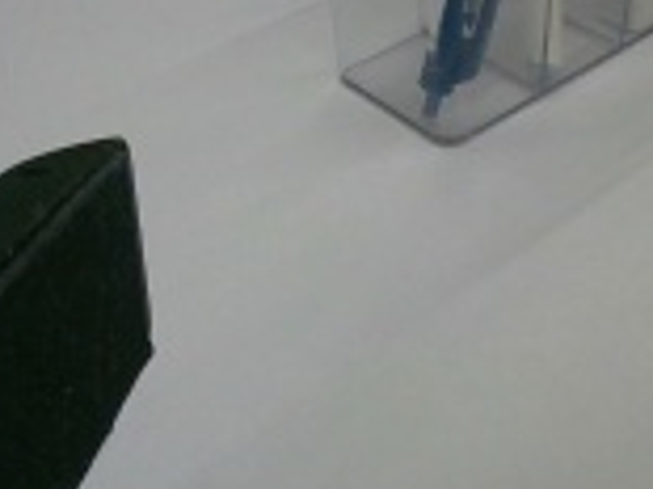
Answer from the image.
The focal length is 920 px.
The range from the camera to the spot at (x=153, y=394) is 23 centimeters.
Between the spot at (x=583, y=94) and the spot at (x=99, y=339), the object deeper in the scene is the spot at (x=583, y=94).
Relative to the camera, the spot at (x=229, y=318) sits at a depth of 25 centimeters.
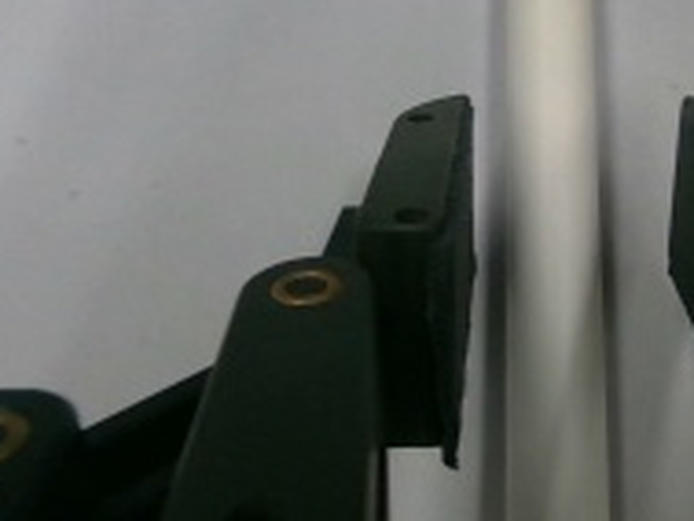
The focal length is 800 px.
The range from the camera to the white pen at (x=556, y=236) is 10 centimeters.
Between the spot at (x=526, y=122) and the spot at (x=438, y=401), the object deeper in the scene is the spot at (x=526, y=122).
Relative to the camera, the spot at (x=266, y=152) sits at a depth of 12 centimeters.
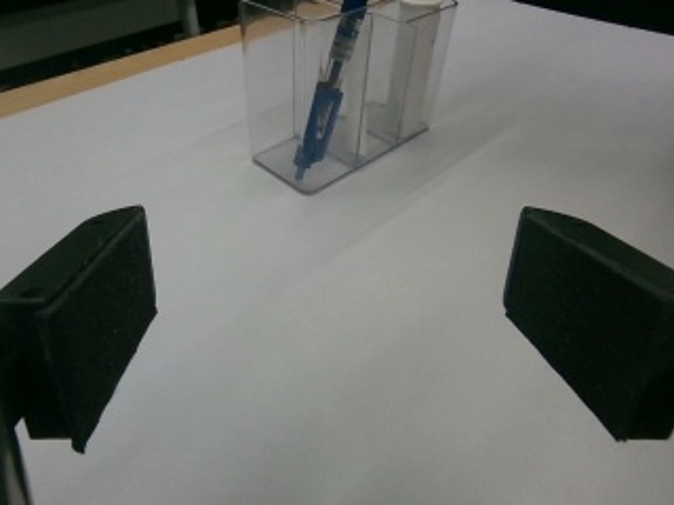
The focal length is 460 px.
The range from the camera to the spot at (x=304, y=232) is 26 centimeters.
Between the blue pen at (x=325, y=99) and the spot at (x=628, y=301), the object deeper in the scene is the blue pen at (x=325, y=99).
Relative to the camera, the spot at (x=453, y=245) sits at a depth of 26 centimeters.
